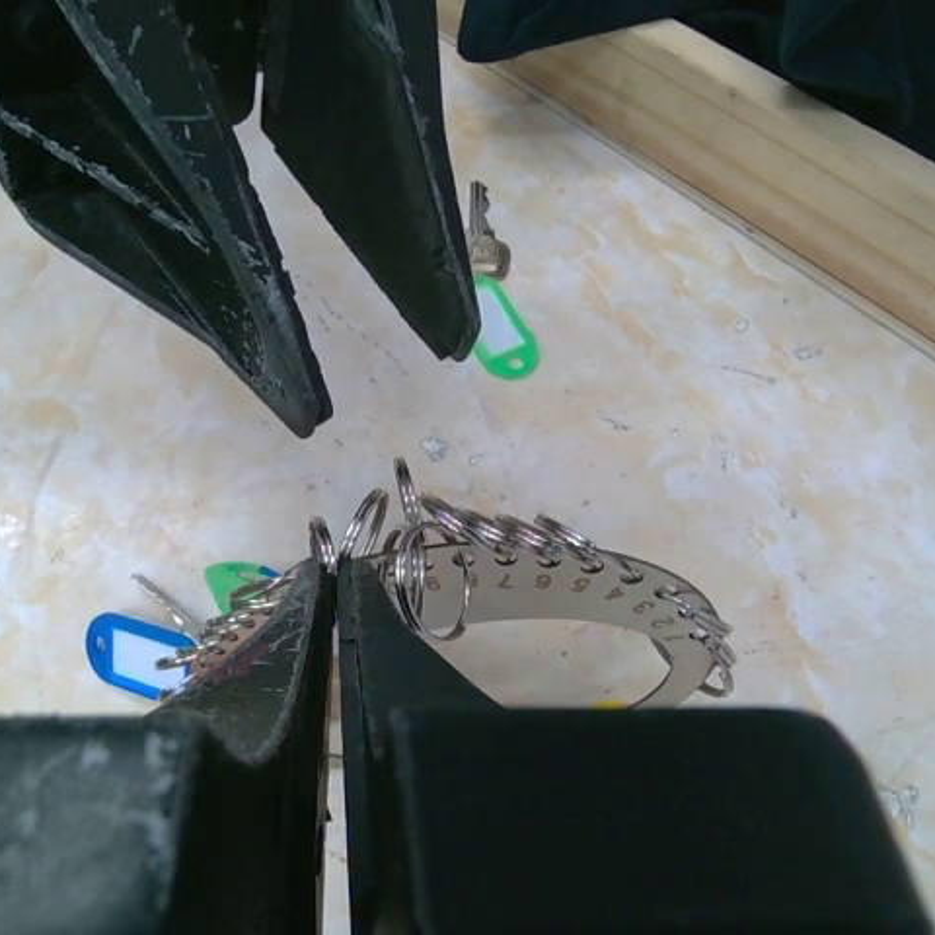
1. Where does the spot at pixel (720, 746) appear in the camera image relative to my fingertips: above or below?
In the camera image, the spot at pixel (720, 746) is below the fingertips.
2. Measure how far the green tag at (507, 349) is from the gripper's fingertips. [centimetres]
Close to 16.3cm.
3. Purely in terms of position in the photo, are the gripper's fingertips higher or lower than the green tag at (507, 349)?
The gripper's fingertips are lower in the photo.
